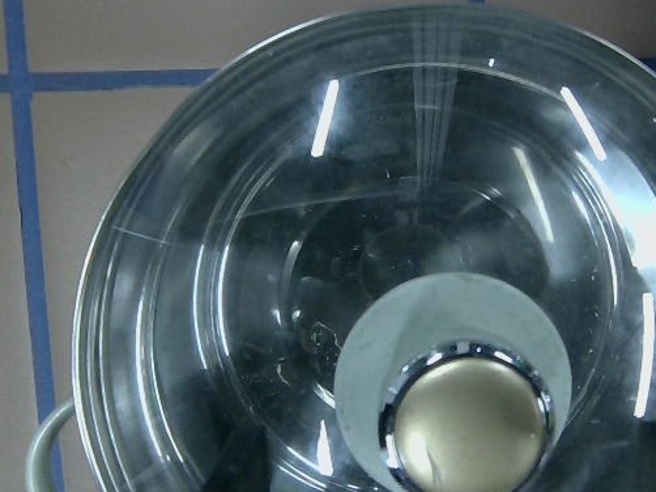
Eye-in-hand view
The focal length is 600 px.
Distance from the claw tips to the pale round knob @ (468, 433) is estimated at 1.6 centimetres.
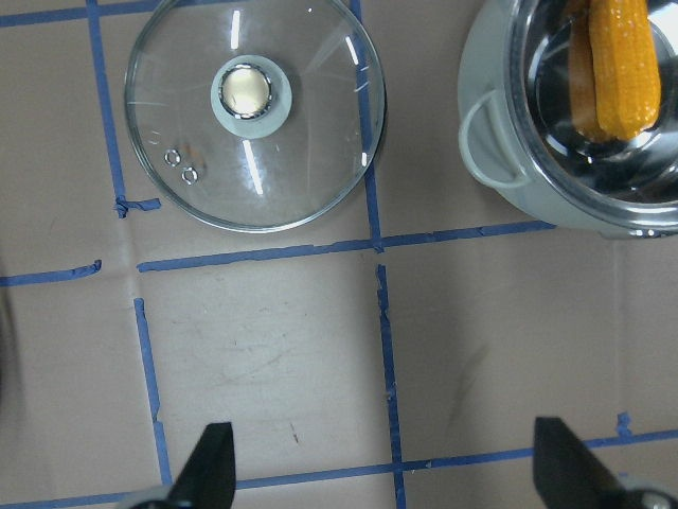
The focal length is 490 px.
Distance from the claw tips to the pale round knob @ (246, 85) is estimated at 32.2 centimetres.
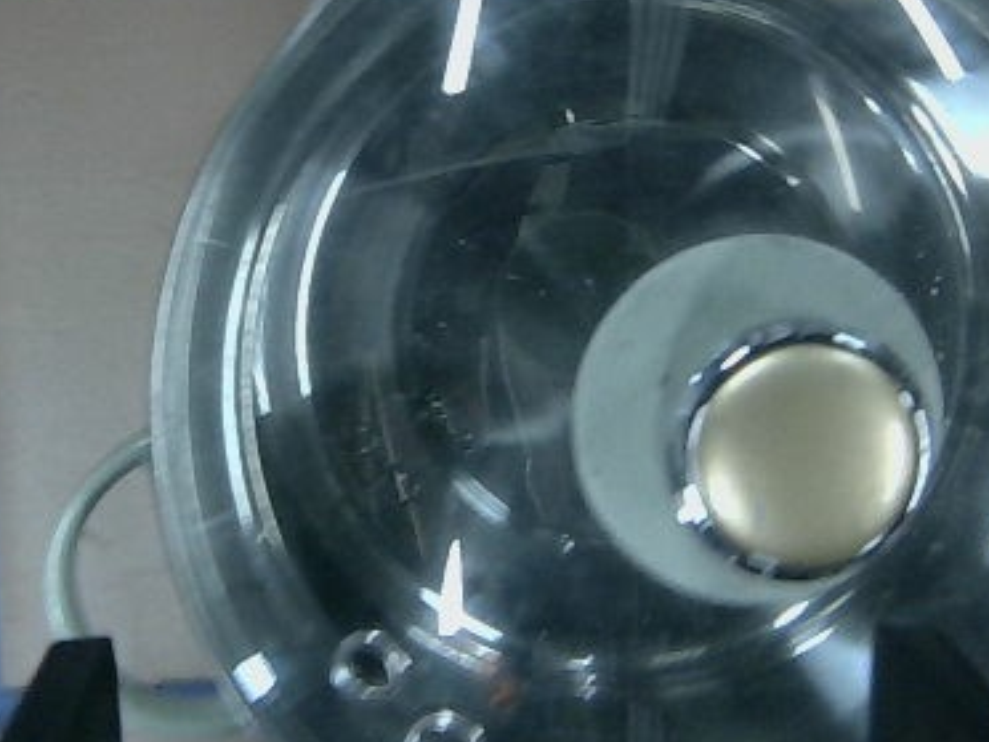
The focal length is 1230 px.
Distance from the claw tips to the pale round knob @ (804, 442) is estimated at 7.4 centimetres.
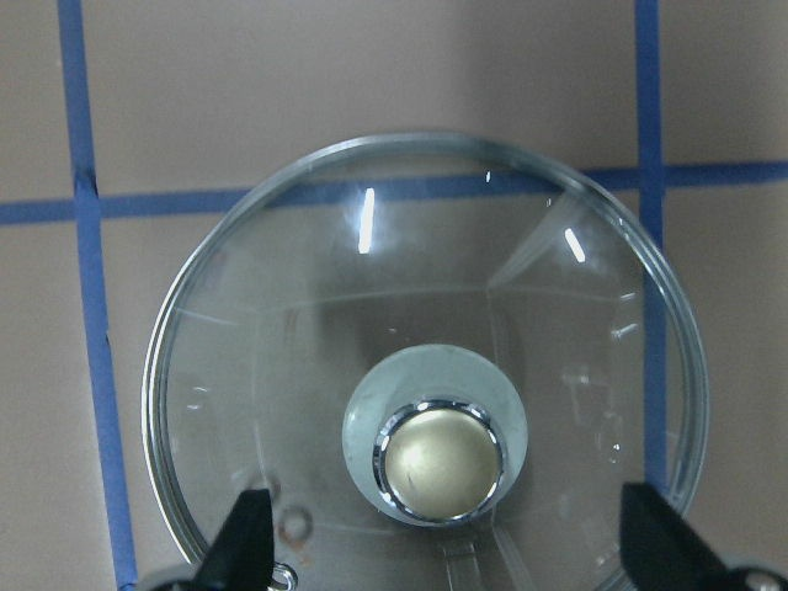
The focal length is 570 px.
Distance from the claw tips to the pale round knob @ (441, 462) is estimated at 2.5 centimetres.
